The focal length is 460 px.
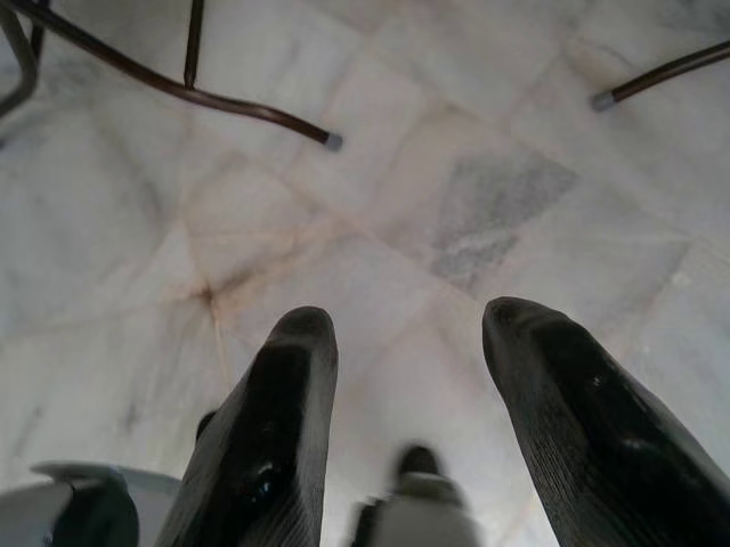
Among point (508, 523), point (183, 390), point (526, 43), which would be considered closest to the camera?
point (508, 523)

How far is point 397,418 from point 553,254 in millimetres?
329

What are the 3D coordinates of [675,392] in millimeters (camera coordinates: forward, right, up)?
(621, 418, -164)

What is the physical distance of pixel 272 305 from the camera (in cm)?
70.1

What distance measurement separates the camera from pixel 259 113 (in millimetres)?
672

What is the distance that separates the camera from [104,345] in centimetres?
72.5

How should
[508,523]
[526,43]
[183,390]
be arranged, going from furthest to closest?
[526,43] → [183,390] → [508,523]

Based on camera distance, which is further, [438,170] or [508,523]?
[438,170]

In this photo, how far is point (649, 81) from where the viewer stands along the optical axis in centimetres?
67.7

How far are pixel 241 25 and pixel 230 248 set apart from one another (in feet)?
1.444

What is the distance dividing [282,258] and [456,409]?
34.1 cm

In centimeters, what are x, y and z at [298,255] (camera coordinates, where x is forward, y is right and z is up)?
(71.3, -10.6, 2.4)

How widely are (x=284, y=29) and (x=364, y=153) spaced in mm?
309

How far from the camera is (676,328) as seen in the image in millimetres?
638

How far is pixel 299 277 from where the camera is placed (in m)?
0.706

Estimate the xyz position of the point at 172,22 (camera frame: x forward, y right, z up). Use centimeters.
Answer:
(86.8, -36.9, 47.4)

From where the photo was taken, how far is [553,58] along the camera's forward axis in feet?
2.531

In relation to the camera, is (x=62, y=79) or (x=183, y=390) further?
(x=62, y=79)

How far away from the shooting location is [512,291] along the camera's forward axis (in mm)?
670

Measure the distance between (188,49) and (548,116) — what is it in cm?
56.6

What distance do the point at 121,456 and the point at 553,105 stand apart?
860mm

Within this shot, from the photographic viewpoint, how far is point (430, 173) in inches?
28.40
